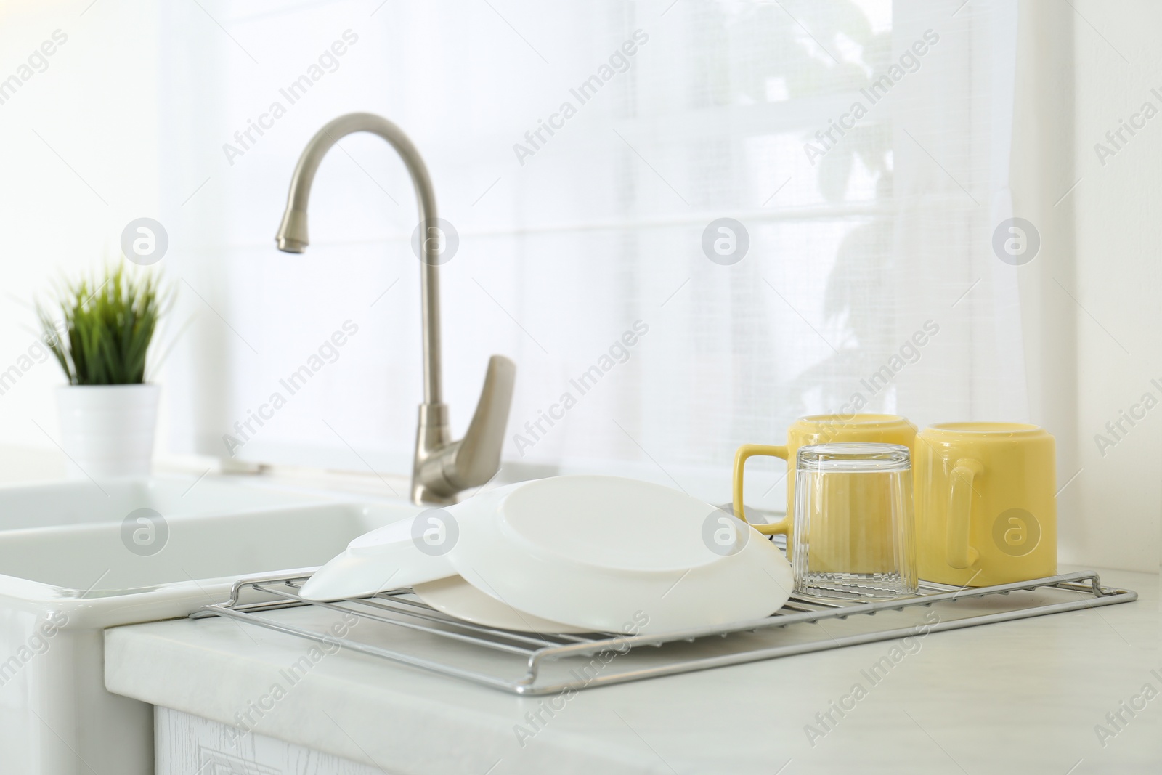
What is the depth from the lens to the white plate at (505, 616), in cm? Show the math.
Edge pixels: (412, 588), (591, 631)
Real size across the line of sight ~ 11.0 cm
Size in the image = sqrt((591 - 412)**2 + (631 - 588)**2) = 184 px
Focal length ~ 2970 px
Distance = focal length * real size / size in the image = 2970 * 11.0 / 184 = 177.6 cm
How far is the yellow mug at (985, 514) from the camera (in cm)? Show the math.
Edge pixels: (985, 422), (985, 586)
Real size across the line of sight ~ 10.4 cm
Size in the image = 586 - 422 = 164 px
Distance = focal length * real size / size in the image = 2970 * 10.4 / 164 = 188.3 cm
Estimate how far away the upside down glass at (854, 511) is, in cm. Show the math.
Edge pixels: (854, 443), (854, 599)
Real size across the line of sight ~ 9.8 cm
Size in the image = 599 - 443 = 156 px
Distance = focal length * real size / size in the image = 2970 * 9.8 / 156 = 186.6 cm
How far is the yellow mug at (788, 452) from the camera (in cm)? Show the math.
Edge pixels: (756, 529), (907, 419)
Real size across the line of sight ~ 12.2 cm
Size in the image = sqrt((907 - 756)**2 + (529 - 419)**2) = 187 px
Distance = focal length * real size / size in the image = 2970 * 12.2 / 187 = 193.8 cm
